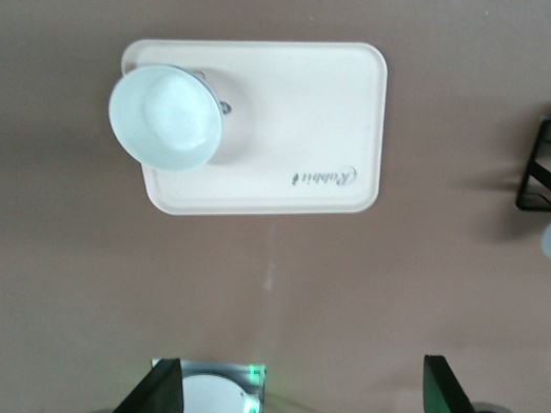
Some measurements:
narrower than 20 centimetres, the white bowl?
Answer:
Yep
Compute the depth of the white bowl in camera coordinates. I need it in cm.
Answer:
Approx. 48 centimetres
